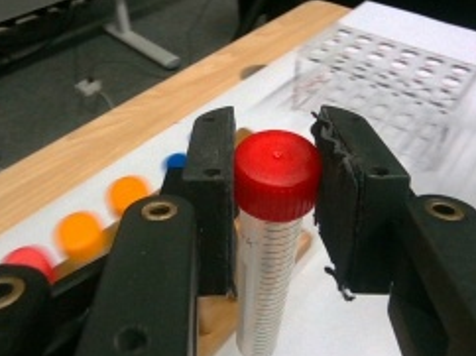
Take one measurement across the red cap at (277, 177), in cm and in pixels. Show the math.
Actual size ≈ 2.2 cm
Edges: (277, 130), (277, 221)
Size in the image = 221 - 130 = 91 px
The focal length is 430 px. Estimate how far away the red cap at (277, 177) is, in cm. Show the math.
Depth = focal length · actual size / size in the image = 430 · 2.2 / 91 = 10.4 cm
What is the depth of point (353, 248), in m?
0.08
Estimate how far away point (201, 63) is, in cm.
58.1
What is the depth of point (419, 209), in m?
0.07
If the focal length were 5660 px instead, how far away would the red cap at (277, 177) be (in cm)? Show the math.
Depth = focal length · actual size / size in the image = 5660 · 2.2 / 91 = 136.8 cm
